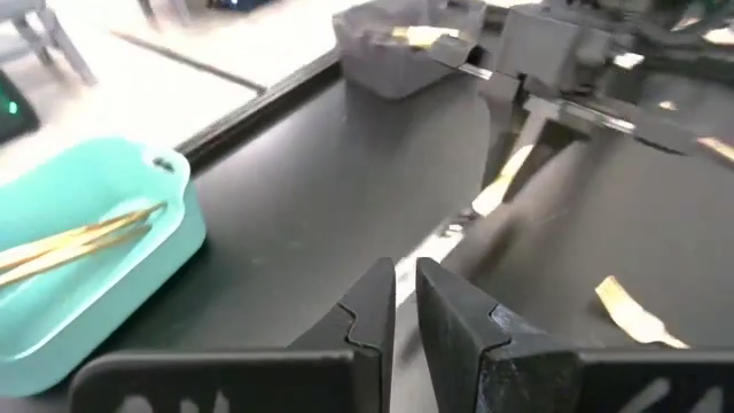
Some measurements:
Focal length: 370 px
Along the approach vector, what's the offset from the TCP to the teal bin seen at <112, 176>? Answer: Approx. 0.254 meters
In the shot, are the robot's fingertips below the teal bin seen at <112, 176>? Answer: Yes
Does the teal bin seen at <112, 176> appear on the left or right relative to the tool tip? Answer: Left
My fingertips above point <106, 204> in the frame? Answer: No
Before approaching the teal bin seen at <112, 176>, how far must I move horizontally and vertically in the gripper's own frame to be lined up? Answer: Left 0.264 meters and down 0.037 meters
